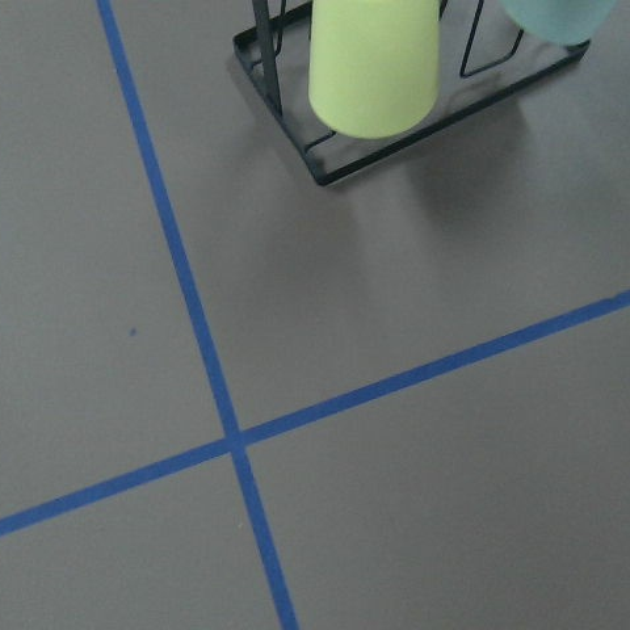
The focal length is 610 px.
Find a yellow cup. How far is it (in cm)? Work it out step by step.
Pixel: (373, 46)
Endpoints: (310, 69), (437, 69)
Size in pixels = 437 - 310 = 127 px
Physical size ~ 6.6 cm
Depth = focal length * physical size / size in pixels = 610 * 6.6 / 127 = 31.7 cm
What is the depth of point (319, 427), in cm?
41.2
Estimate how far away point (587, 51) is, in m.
0.496
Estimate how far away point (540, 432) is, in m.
0.414
